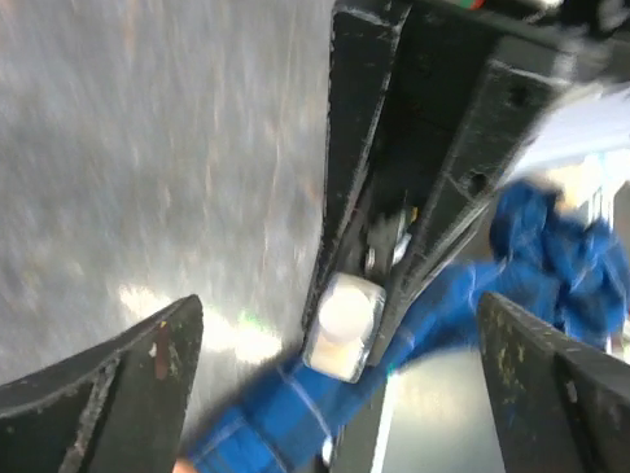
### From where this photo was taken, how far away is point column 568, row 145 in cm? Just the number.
43.7

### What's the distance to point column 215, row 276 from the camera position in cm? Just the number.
49.3

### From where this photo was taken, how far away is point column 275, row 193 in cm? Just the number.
54.9

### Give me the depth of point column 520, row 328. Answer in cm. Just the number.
11.2

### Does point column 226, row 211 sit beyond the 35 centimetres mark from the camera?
yes

